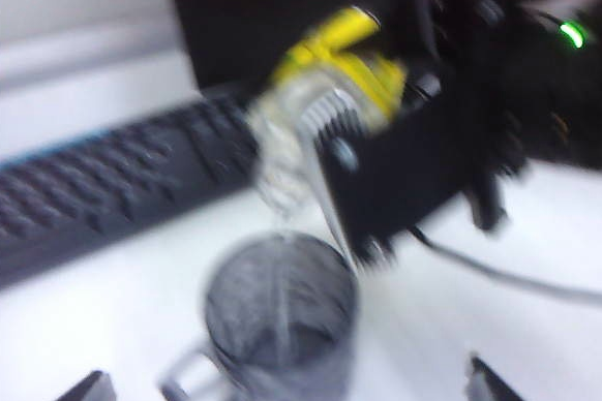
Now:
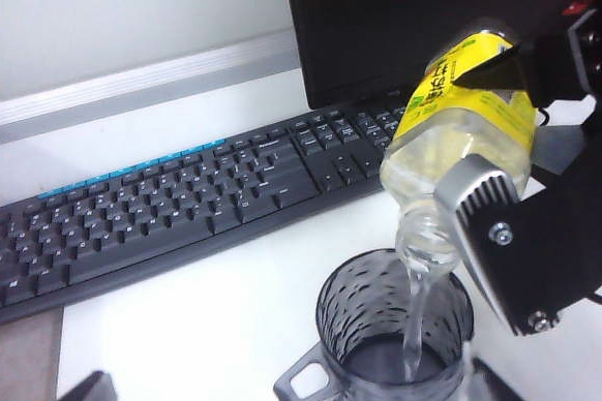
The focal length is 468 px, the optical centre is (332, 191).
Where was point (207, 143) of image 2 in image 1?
[89, 134]
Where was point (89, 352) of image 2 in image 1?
out of view
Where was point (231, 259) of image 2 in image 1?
[121, 257]
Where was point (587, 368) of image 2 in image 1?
[466, 330]
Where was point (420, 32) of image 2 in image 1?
[306, 17]
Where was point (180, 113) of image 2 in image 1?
[56, 102]
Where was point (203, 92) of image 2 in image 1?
[80, 79]
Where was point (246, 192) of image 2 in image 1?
[136, 186]
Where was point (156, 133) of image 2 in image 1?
[29, 125]
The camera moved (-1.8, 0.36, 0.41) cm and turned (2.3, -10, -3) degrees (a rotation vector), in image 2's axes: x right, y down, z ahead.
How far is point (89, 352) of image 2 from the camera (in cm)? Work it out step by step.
Match in image 1: out of view, so can't triangulate
Depth ~ 34.2 cm
